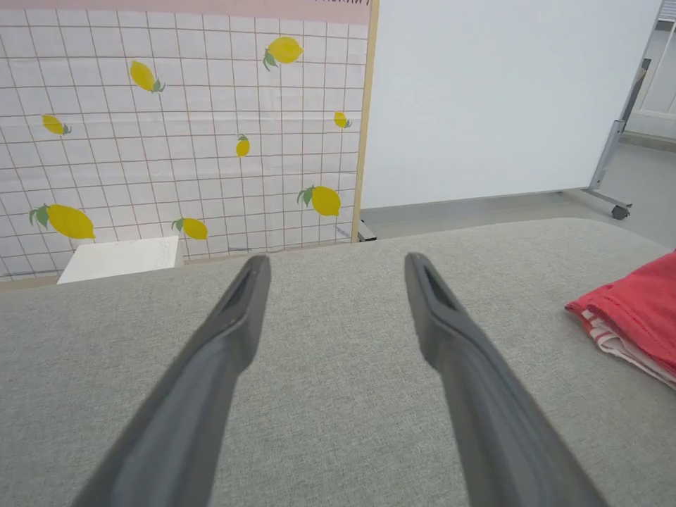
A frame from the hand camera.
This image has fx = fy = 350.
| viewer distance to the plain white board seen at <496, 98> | 110.6 cm. |
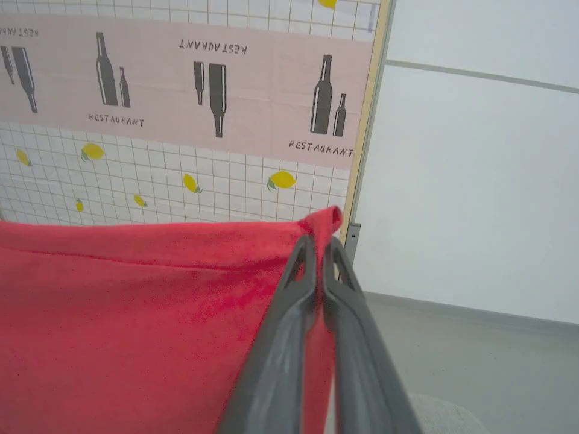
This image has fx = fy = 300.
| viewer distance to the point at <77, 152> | 94.5 cm. |
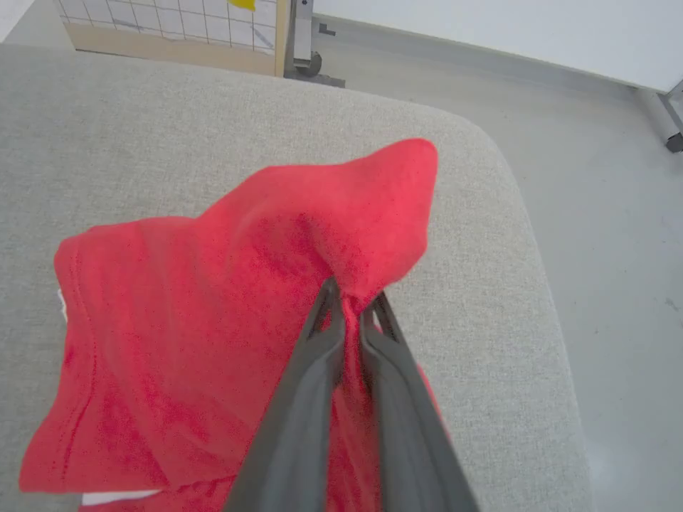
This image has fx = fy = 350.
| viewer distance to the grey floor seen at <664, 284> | 79.5 cm. |
